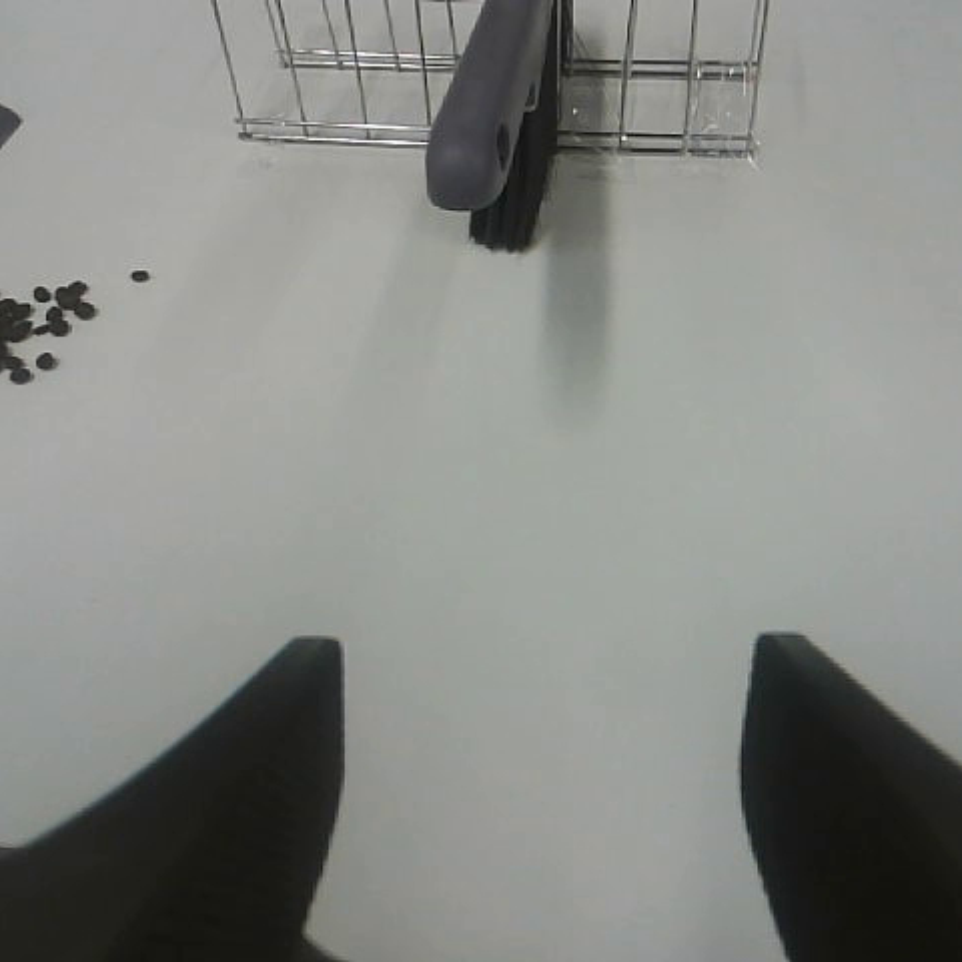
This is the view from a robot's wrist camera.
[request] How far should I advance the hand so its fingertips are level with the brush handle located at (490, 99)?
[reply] 11.0 inches
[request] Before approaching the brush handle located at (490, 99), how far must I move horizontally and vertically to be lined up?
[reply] 0.5 inches to the left; 2.4 inches up
